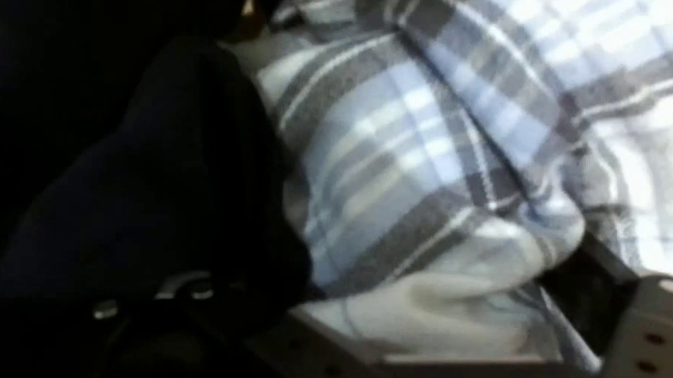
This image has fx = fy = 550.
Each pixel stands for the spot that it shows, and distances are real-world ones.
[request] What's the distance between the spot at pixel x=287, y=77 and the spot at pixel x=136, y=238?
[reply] About 5.7 centimeters.
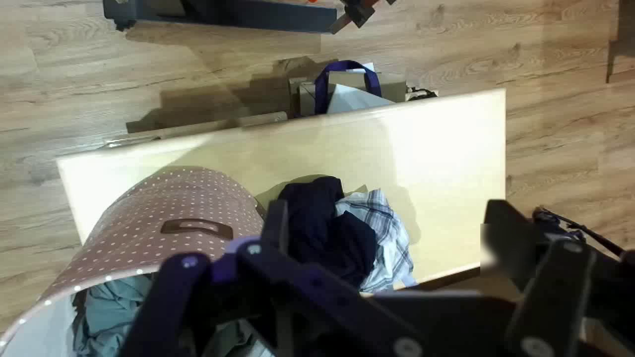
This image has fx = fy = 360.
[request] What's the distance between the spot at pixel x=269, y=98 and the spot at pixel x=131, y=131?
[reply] About 47.6 centimeters.
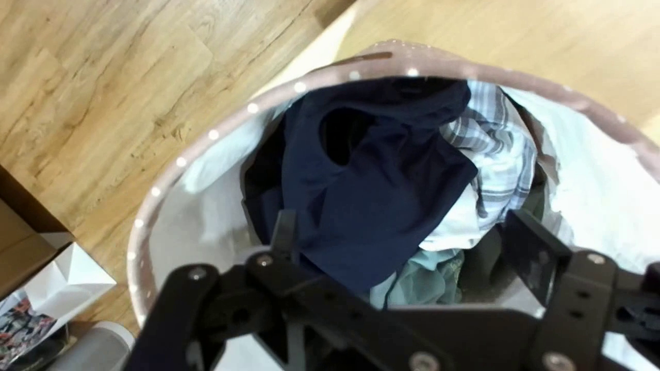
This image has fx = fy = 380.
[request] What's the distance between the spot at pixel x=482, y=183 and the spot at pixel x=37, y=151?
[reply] About 165.6 centimeters.
